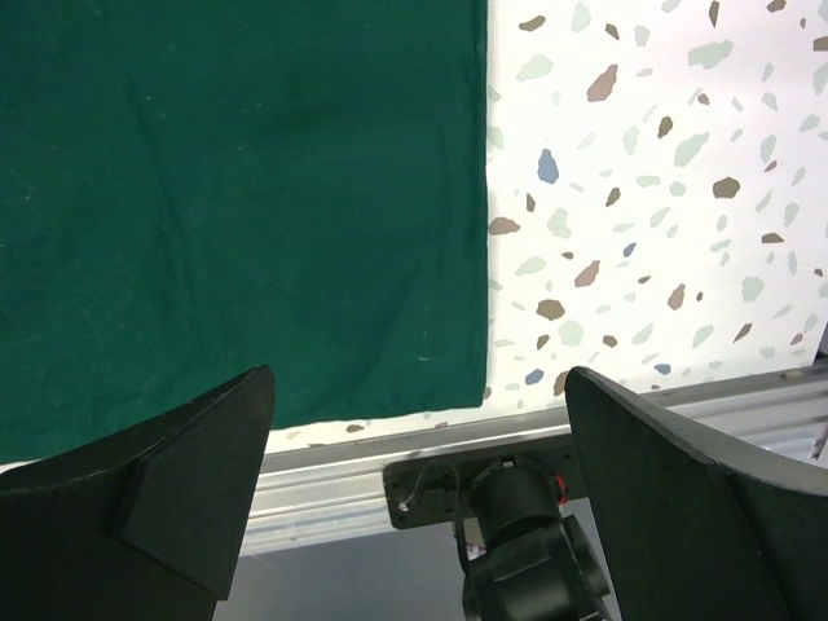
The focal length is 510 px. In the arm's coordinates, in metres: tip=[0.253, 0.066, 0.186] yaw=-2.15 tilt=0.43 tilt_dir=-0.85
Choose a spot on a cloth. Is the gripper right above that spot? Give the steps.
Cloth: pixel (242, 184)
Where the gripper would land: (387, 219)
Offset right in the picture ≈ -0.080 m
Offset up in the picture ≈ 0.024 m
Picture right, in the arm's axes = (cos(yaw), sin(yaw)) = (cos(-2.15), sin(-2.15)) = (-0.547, -0.837)
Picture up, in the arm's axes = (-sin(yaw), cos(yaw)) = (0.837, -0.547)
Move = offset right × picture right + offset up × picture up = -0.080 × (-0.547, -0.837) + 0.024 × (0.837, -0.547) = (0.064, 0.054) m
New position = tip + move = (0.253, 0.066) + (0.064, 0.054) = (0.317, 0.120) m
Distance to move = √(0.064² + 0.054²) = 0.084 m
Lined up (within 0.02 m)? 0.084 ≥ 0.02, so no
